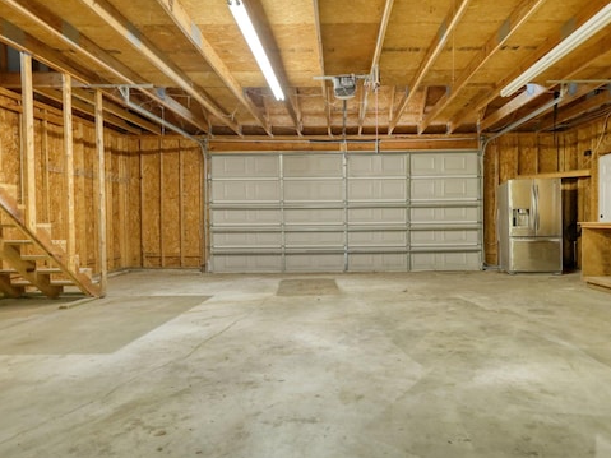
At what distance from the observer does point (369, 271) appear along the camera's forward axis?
359 inches

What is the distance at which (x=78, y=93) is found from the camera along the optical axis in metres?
6.35

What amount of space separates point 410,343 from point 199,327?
7.98ft

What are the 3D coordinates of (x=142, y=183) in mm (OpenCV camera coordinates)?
(-4209, -1210, 9778)

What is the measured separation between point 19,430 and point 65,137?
4.67 meters

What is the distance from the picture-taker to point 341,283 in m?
7.23

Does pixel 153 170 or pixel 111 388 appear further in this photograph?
pixel 153 170

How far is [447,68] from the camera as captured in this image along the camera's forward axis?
210 inches

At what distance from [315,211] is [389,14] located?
5.89 meters

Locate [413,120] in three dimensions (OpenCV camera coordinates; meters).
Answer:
(2.78, -2.76, 8.67)

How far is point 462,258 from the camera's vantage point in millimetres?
8797

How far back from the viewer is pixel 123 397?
2.60m

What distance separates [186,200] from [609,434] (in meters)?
9.43

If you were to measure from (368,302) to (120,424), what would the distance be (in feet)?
12.0

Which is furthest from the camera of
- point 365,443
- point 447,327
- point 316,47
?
point 316,47

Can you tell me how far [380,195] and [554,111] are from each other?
14.3 ft

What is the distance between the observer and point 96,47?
508cm

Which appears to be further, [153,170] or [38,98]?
[153,170]

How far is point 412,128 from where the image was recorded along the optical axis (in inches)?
360

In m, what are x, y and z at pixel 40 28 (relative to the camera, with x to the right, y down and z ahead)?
(-3.16, -2.42, 4.62)

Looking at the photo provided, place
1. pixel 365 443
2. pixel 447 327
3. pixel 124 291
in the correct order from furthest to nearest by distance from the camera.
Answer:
1. pixel 124 291
2. pixel 447 327
3. pixel 365 443

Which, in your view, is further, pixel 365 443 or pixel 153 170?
pixel 153 170

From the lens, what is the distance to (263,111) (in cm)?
849
